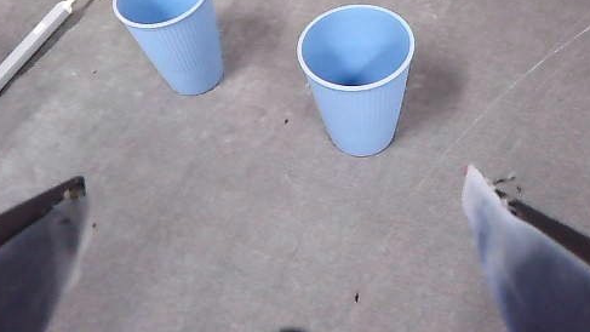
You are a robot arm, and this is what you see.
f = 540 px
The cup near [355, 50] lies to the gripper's right.
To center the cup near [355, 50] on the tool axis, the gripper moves 0.059 metres right and 0.058 metres down.
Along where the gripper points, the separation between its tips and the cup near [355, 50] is 0.305 metres.
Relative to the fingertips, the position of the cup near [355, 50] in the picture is higher.
